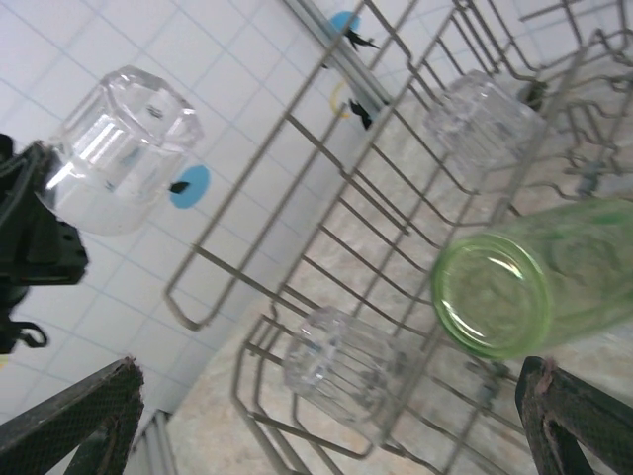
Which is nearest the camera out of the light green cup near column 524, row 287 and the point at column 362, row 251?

The light green cup near column 524, row 287.

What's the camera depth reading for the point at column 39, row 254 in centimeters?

26.4 cm.

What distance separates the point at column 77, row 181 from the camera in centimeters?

23.9 cm.

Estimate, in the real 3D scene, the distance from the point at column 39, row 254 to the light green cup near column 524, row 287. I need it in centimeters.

30.0 cm.

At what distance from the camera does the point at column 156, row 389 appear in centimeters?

68.6 cm.

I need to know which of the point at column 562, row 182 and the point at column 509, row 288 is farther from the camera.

The point at column 562, row 182.

